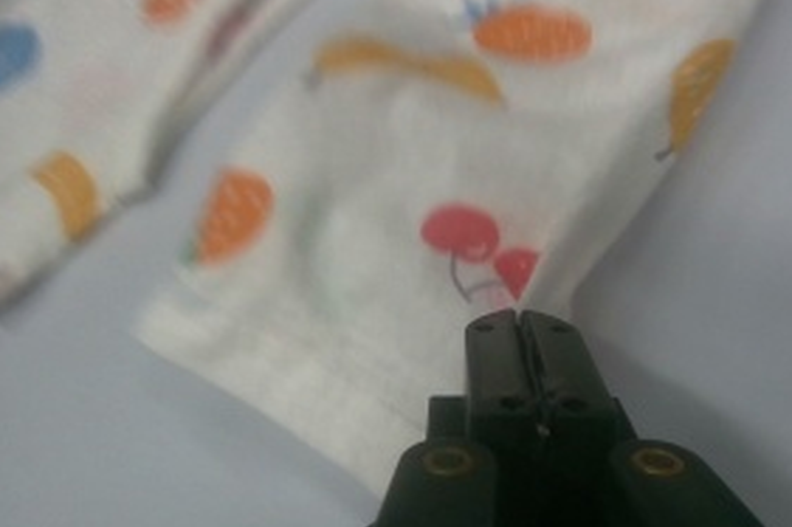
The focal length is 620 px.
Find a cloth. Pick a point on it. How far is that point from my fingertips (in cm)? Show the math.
Where the fingertips would meet: pixel (503, 367), depth ≈ 11.2 cm
Cloth: pixel (441, 173), depth ≈ 13.5 cm
Forward = object depth - fingertip depth = 13.5 - 11.2 = 2.3 cm
Right of the fingertips ≈ -1.2 cm
Down from the fingertips ≈ -4.1 cm
Total distance = √(forward² + right² + down²) = √(2.3² + (-1.2)² + (-4.1)²) = 4.9 cm
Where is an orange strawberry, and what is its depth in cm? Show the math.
Position in the image: (528, 32)
Edge pixels: (474, 32), (590, 32)
Span in the image = 590 - 474 = 116 px
Physical span ≈ 3.0 cm
Depth = focal length · physical span / span in the image = 620 · 3.0 / 116 = 16.0 cm
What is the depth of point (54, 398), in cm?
17.2
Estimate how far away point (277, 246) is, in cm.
13.4
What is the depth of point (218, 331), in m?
0.137
